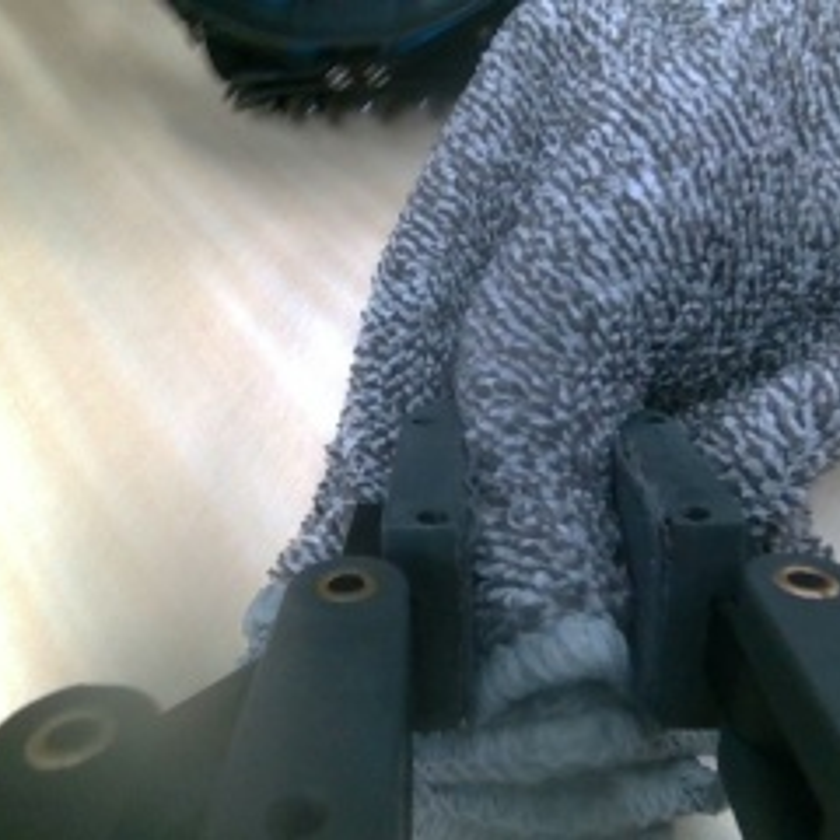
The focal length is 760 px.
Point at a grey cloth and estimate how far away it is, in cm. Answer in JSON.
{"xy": [778, 194], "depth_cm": 9.1}
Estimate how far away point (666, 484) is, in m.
0.076
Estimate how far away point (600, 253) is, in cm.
8.4
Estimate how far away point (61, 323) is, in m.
0.144
